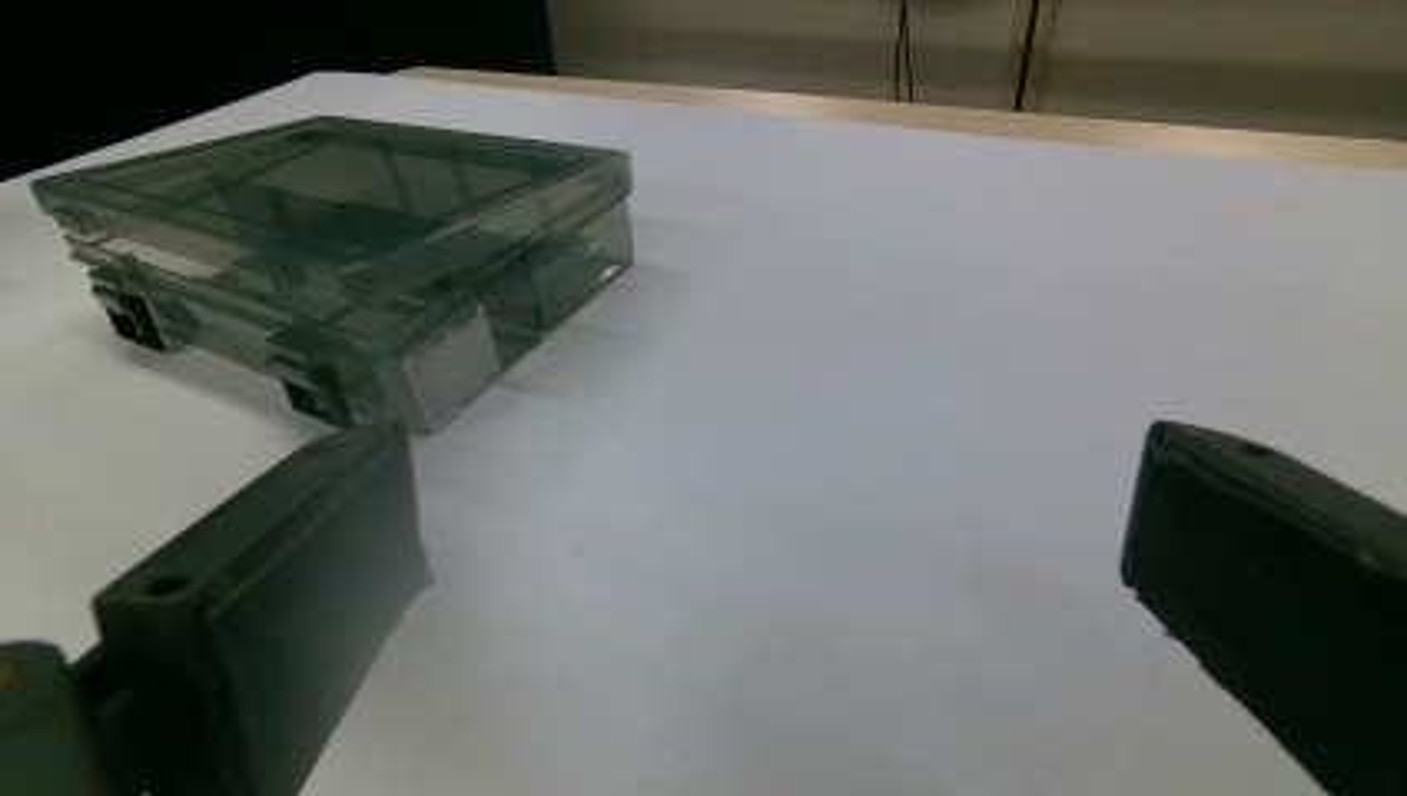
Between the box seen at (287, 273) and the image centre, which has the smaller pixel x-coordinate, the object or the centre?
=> The object
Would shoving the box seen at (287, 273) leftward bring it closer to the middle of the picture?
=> No
